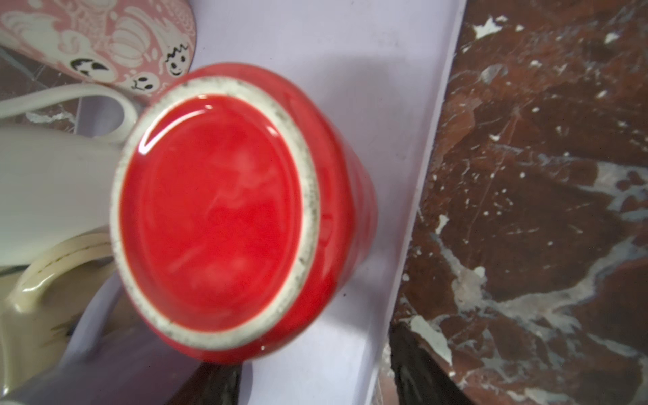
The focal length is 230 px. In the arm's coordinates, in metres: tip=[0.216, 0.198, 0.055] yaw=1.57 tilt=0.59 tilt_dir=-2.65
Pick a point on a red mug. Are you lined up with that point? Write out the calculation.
Red mug: at (244, 213)
Going straight down, the gripper lands at: (335, 297)
Offset right in the picture: about -0.009 m
Offset up in the picture: about 0.047 m
Picture right, in the arm's axes = (cos(yaw), sin(yaw)) = (cos(1.57), sin(1.57)) = (0.001, 1.000)
Picture up, in the arm's axes = (-sin(yaw), cos(yaw)) = (-1.000, 0.001)
Move = offset right * picture right + offset up * picture up = -0.009 * (0.001, 1.000) + 0.047 * (-1.000, 0.001) = (-0.047, -0.009) m
New position = tip + move = (0.216, 0.198) + (-0.047, -0.009) = (0.169, 0.189) m
Length of the move = sqrt((-0.047)^2 + (-0.009)^2) = 0.048 m
Lined up (within 0.02 m)? 0.048 >= 0.02, so no
